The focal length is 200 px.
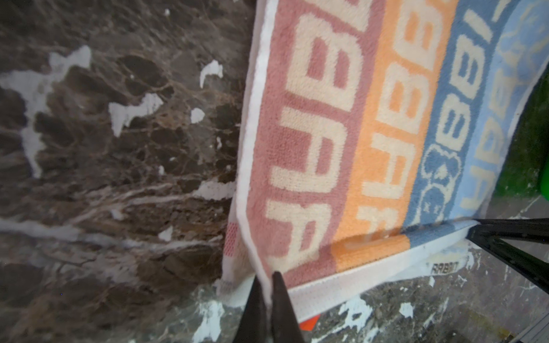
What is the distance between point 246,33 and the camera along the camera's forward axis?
89mm

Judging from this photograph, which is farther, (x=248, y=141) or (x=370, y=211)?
(x=370, y=211)

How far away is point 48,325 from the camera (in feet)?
0.246

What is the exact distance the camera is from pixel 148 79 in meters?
0.076

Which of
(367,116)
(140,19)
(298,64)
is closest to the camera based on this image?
(140,19)

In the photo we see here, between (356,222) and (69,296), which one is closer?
(69,296)

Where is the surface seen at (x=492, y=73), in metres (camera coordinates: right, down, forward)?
(0.175, -0.074, 0.167)

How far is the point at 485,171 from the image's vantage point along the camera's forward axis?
0.194 metres

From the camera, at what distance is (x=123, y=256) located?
0.082 meters

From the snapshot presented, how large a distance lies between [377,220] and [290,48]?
11.1 centimetres

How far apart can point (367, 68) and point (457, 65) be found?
8.5 centimetres

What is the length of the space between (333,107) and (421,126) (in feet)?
0.248

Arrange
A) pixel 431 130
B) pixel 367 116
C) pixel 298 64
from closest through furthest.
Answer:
pixel 298 64, pixel 367 116, pixel 431 130

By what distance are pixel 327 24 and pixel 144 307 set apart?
151 millimetres

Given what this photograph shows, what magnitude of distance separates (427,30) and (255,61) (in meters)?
0.115

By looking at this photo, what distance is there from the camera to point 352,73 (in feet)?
0.349

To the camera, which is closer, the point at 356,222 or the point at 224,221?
the point at 224,221

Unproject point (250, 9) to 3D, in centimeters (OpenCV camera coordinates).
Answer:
(-1.1, -6.8, 8.8)

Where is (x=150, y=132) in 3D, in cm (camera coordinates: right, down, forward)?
(-5.1, -1.5, 7.9)

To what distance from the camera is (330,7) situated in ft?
0.312

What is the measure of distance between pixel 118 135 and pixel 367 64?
0.124 m

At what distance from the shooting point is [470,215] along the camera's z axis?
19.4 cm

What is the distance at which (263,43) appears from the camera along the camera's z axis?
8.4cm
